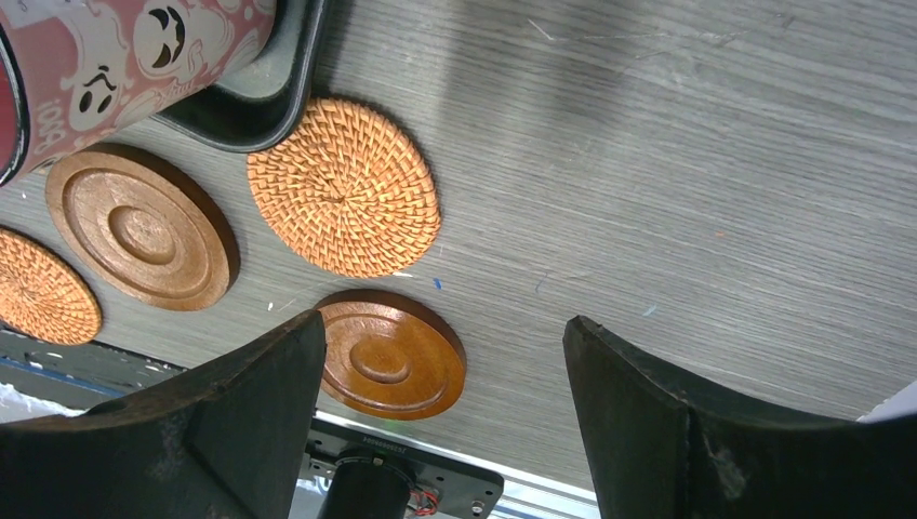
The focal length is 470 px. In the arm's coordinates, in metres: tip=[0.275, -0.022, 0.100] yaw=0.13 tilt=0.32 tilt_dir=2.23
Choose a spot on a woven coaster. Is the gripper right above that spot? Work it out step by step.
Woven coaster: at (342, 181)
Where the gripper would land: (477, 195)
Offset right in the picture ≈ -0.066 m
Offset up in the picture ≈ 0.006 m
Picture right, in the arm's axes = (cos(yaw), sin(yaw)) = (cos(0.13), sin(0.13)) = (0.992, 0.130)
Picture up, in the arm's axes = (-sin(yaw), cos(yaw)) = (-0.130, 0.992)
Move = offset right · picture right + offset up · picture up = -0.066 · (0.992, 0.130) + 0.006 · (-0.130, 0.992) = (-0.066, -0.003) m
Target = tip + move = (0.275, -0.022) + (-0.066, -0.003) = (0.209, -0.025) m
Length of the move = √((-0.066)² + (-0.003)²) = 0.066 m
Lined up (within 0.02 m)? 0.066 ≥ 0.02, so no
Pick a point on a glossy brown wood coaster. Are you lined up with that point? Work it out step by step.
Glossy brown wood coaster: at (142, 224)
Where the gripper would land: (477, 195)
Offset right in the picture ≈ -0.198 m
Offset up in the picture ≈ -0.036 m
Picture right, in the arm's axes = (cos(yaw), sin(yaw)) = (cos(0.13), sin(0.13)) = (0.992, 0.130)
Picture up, in the arm's axes = (-sin(yaw), cos(yaw)) = (-0.130, 0.992)
Move = offset right · picture right + offset up · picture up = -0.198 · (0.992, 0.130) + (-0.036) · (-0.130, 0.992) = (-0.192, -0.061) m
Target = tip + move = (0.275, -0.022) + (-0.192, -0.061) = (0.083, -0.083) m
Length of the move = √((-0.192)² + (-0.061)²) = 0.201 m
Lined up (within 0.02 m)? 0.201 ≥ 0.02, so no
